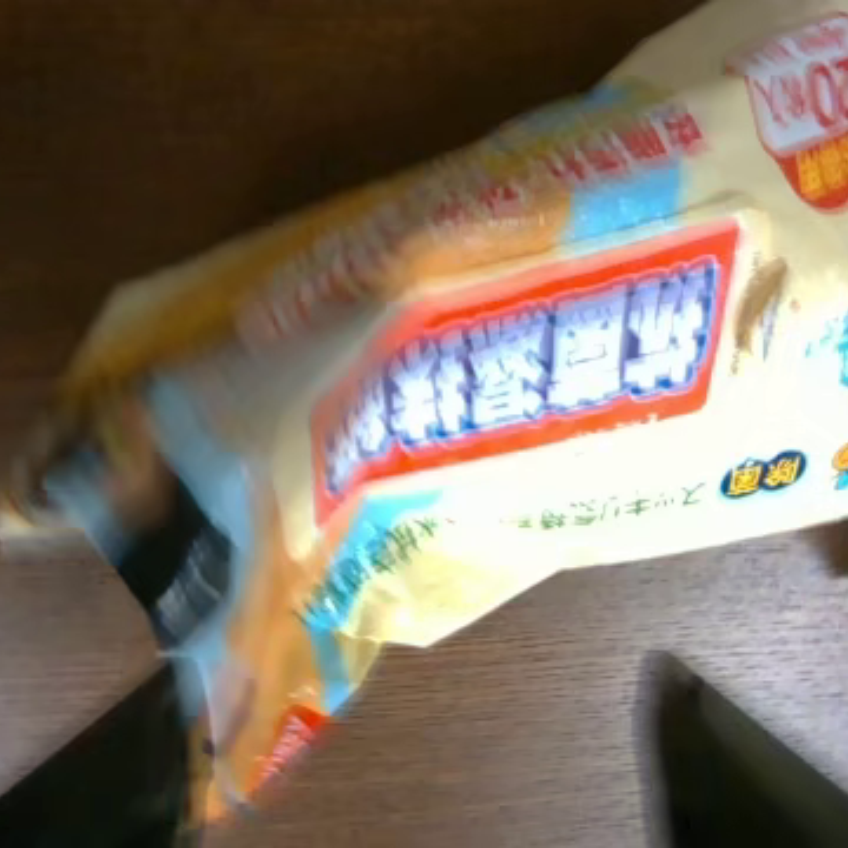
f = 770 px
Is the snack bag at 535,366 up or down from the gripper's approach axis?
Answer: Up.
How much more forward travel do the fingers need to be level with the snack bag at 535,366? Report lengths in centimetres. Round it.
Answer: 6 centimetres.
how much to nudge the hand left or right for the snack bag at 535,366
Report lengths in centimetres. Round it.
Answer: Right: 2 centimetres.
